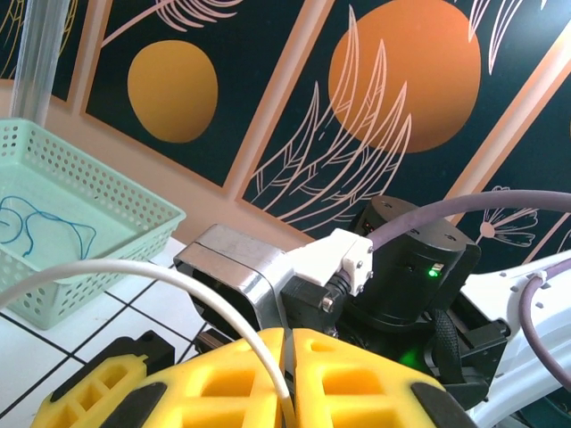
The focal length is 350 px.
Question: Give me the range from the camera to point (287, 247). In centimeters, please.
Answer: About 67.5 centimeters.

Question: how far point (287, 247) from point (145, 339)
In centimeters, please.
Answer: ~50.6 centimeters

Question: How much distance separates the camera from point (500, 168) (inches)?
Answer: It's about 21.8 inches away.

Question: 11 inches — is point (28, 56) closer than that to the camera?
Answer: no

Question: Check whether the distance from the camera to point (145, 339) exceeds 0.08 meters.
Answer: yes

